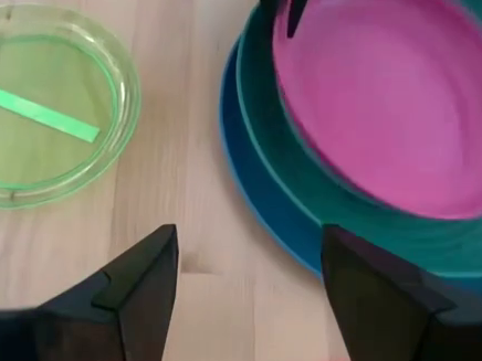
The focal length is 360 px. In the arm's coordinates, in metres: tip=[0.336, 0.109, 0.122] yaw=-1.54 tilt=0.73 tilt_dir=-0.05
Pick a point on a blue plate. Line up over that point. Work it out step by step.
Blue plate: at (259, 215)
Spot straight below the gripper: (217, 289)
Error right in the picture ≈ 0.024 m
Error up in the picture ≈ 0.044 m
Picture right, in the arm's axes = (cos(yaw), sin(yaw)) = (cos(-1.54), sin(-1.54)) = (0.031, -1.000)
Picture up, in the arm's axes = (-sin(yaw), cos(yaw)) = (1.000, 0.031)
Move = error right * picture right + error up * picture up = 0.024 * (0.031, -1.000) + 0.044 * (1.000, 0.031) = (0.045, -0.023) m
Target = tip + move = (0.336, 0.109) + (0.045, -0.023) = (0.381, 0.086) m
Length of the move = sqrt(0.045^2 + (-0.023)^2) = 0.051 m
Lined up before the move (within 0.02 m)? 0.051 >= 0.02, so no
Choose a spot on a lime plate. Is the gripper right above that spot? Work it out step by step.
Lime plate: at (16, 105)
Spot straight below the gripper: (217, 289)
Error right in the picture ≈ -0.143 m
Error up in the picture ≈ 0.121 m
Picture right, in the arm's axes = (cos(yaw), sin(yaw)) = (cos(-1.54), sin(-1.54)) = (0.031, -1.000)
Picture up, in the arm's axes = (-sin(yaw), cos(yaw)) = (1.000, 0.031)
Move = error right * picture right + error up * picture up = -0.143 * (0.031, -1.000) + 0.121 * (1.000, 0.031) = (0.117, 0.147) m
Target = tip + move = (0.336, 0.109) + (0.117, 0.147) = (0.453, 0.256) m
Length of the move = sqrt(0.117^2 + 0.147^2) = 0.188 m
Lined up (within 0.02 m)? 0.188 >= 0.02, so no
